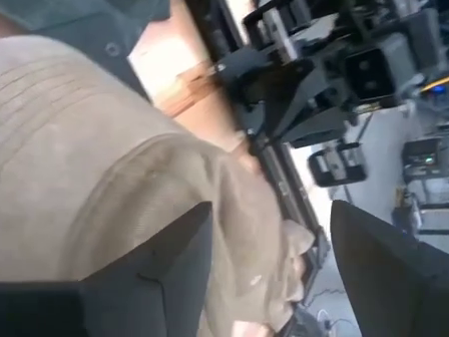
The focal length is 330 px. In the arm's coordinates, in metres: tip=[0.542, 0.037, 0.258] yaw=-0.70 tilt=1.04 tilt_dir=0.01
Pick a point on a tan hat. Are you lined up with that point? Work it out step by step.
Tan hat: at (67, 171)
Going straight down, the gripper lands at: (9, 226)
Gap right in the picture ≈ -0.035 m (measured parallel to the ground, though from here the point appears right of the landing spot)
Gap up in the picture ≈ 0.019 m
Picture right, in the arm's axes = (cos(yaw), sin(yaw)) = (cos(-0.70), sin(-0.70)) = (0.765, -0.644)
Picture up, in the arm's axes = (-sin(yaw), cos(yaw)) = (0.644, 0.765)
Move = gap right · picture right + gap up · picture up = -0.035 · (0.765, -0.644) + 0.019 · (0.644, 0.765) = (-0.015, 0.037) m
Goal = tip + move = (0.542, 0.037) + (-0.015, 0.037) = (0.527, 0.074) m
Distance to move = √((-0.015)² + 0.037²) = 0.040 m
Lined up (within 0.02 m)? 0.040 ≥ 0.02, so no
